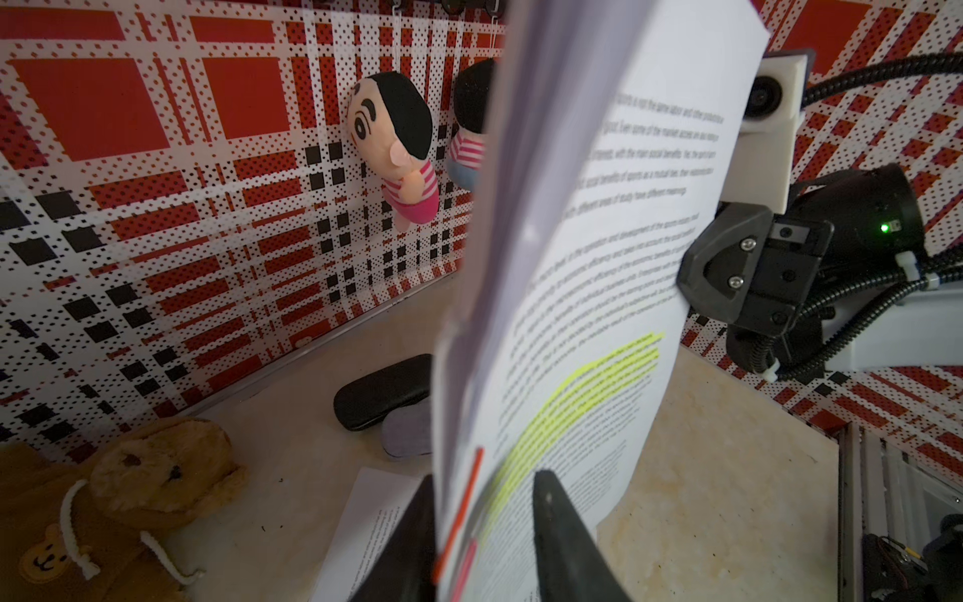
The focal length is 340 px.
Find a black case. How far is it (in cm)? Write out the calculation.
Location: (392, 387)
Opposite edges: (377, 371), (394, 409)
Size in the image = √((394 - 377)² + (409 - 371)²) = 42 px
Real size ≈ 5.7 cm
Distance from the camera = focal length × real size / size in the image = 340 × 5.7 / 42 = 46.1 cm
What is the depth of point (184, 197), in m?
0.358
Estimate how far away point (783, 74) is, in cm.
17.6
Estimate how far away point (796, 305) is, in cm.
20.0
